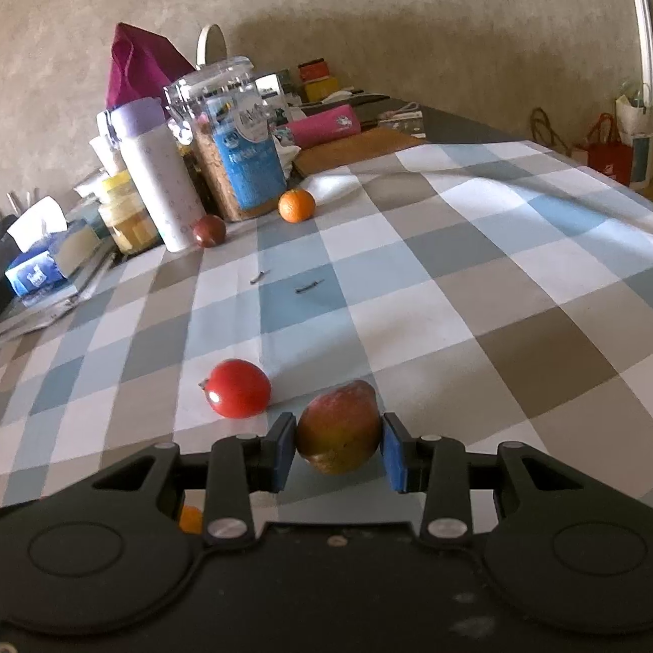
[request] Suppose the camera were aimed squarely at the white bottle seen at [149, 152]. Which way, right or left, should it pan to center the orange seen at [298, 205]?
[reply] right
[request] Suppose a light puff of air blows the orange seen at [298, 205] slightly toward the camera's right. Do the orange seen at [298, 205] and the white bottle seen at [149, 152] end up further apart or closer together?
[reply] further apart
